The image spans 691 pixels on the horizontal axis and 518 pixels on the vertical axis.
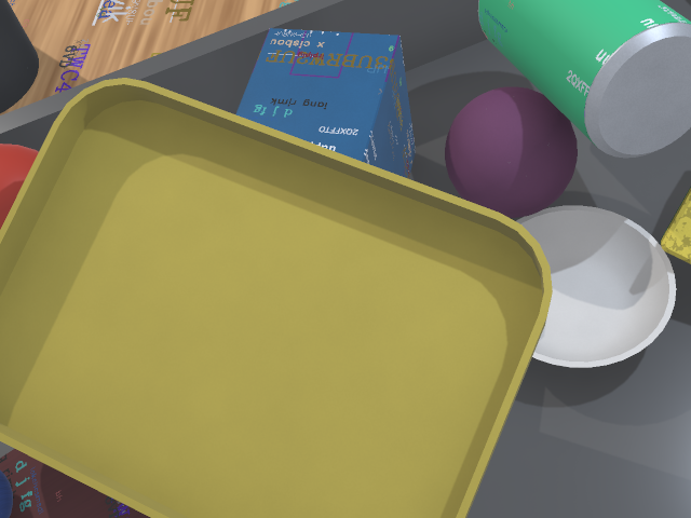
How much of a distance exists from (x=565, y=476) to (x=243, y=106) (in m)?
0.23

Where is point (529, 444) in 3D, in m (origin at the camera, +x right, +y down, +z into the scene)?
(0.087, 0.087, 0.443)

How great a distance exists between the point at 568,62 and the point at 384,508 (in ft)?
0.69

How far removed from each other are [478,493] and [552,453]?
0.04 m

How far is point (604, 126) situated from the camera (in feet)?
1.36

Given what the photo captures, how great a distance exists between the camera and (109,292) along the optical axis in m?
0.41

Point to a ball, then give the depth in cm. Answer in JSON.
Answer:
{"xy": [511, 151], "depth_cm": 44.8}

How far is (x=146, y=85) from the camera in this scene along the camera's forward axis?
409 mm

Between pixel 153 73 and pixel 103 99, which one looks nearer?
pixel 103 99

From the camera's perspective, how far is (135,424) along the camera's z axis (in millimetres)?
395

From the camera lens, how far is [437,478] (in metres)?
0.37

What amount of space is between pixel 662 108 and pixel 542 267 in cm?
11.1

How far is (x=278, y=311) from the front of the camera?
0.40 m

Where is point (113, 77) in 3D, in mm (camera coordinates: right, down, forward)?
(-129, -101, 521)

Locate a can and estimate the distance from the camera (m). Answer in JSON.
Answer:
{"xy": [610, 66], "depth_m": 0.398}

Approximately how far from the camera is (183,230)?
41.1cm

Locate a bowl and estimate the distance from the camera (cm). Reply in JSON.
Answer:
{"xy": [600, 286], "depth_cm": 48.0}

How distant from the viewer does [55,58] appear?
652 mm
